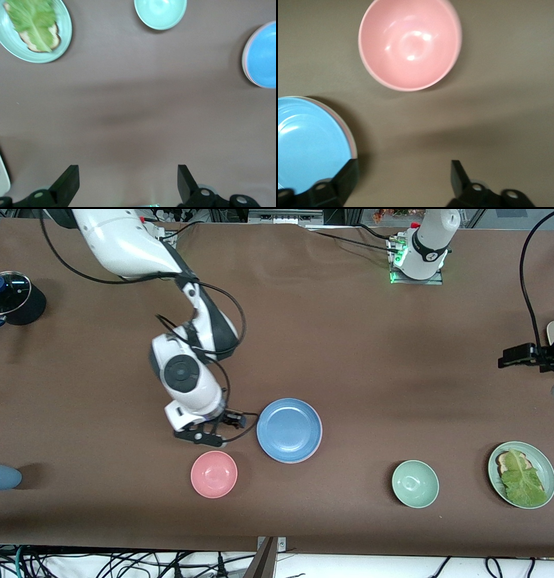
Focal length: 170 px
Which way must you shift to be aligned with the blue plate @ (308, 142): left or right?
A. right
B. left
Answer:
B.
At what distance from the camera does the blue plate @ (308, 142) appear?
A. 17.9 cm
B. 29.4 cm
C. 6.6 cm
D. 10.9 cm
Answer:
B.
